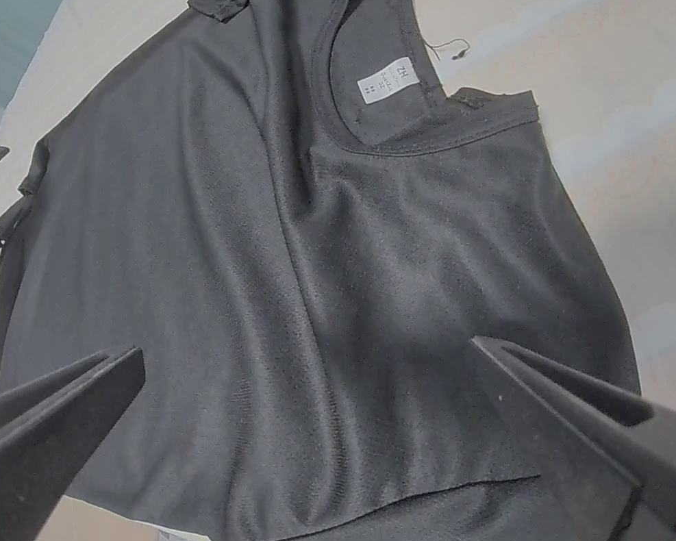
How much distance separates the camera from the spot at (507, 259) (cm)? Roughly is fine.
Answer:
It's about 13 cm away.
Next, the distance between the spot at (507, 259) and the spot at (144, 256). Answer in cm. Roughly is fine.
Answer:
roughly 22 cm
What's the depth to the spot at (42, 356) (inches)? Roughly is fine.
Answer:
About 11 in from the camera.
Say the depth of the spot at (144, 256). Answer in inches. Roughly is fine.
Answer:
Somewhere near 9 in.
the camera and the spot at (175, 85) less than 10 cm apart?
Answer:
No
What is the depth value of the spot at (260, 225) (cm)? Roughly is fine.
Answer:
It's roughly 18 cm from the lens.
